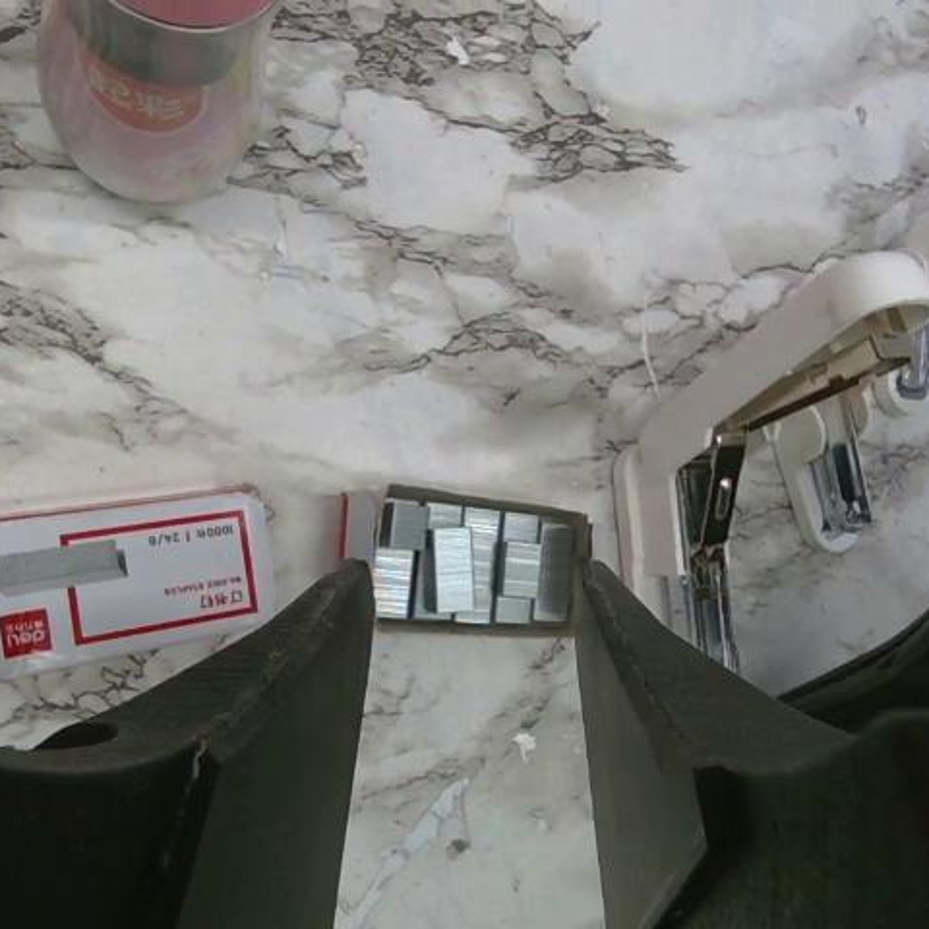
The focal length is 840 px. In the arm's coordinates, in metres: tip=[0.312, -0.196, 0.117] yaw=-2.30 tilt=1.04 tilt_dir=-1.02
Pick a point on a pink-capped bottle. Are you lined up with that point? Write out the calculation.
Pink-capped bottle: at (148, 62)
Spot straight below the gripper: (324, 574)
Error right in the image ~ -0.055 m
Error up in the image ~ 0.097 m
Image right, in the arm's axes = (cos(yaw), sin(yaw)) = (cos(-2.30), sin(-2.30)) = (-0.666, -0.746)
Image up, in the arm's axes = (-sin(yaw), cos(yaw)) = (0.746, -0.666)
Move = error right * image right + error up * image up = -0.055 * (-0.666, -0.746) + 0.097 * (0.746, -0.666) = (0.109, -0.024) m
Target = tip + move = (0.312, -0.196) + (0.109, -0.024) = (0.421, -0.220) m
Length of the move = sqrt(0.109**2 + (-0.024)**2) = 0.112 m
Lined up (within 0.02 m)? 0.112 >= 0.02, so no
